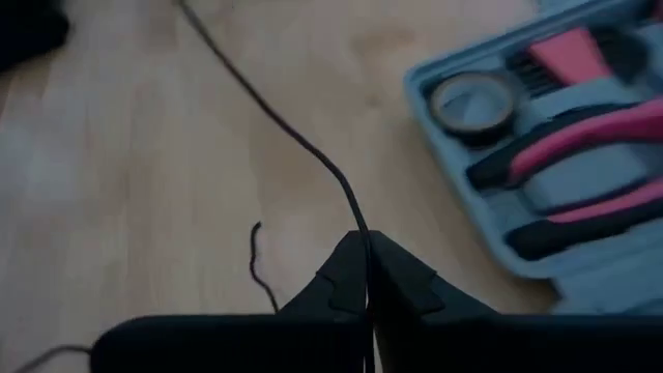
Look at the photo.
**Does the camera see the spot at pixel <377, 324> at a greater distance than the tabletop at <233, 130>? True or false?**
false

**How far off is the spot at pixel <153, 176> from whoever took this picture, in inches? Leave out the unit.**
8.8

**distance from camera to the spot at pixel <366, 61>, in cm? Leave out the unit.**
22.8

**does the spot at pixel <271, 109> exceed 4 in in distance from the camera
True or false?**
true

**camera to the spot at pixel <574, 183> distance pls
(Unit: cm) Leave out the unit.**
14.4

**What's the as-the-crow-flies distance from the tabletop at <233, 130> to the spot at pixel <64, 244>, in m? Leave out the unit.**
0.130

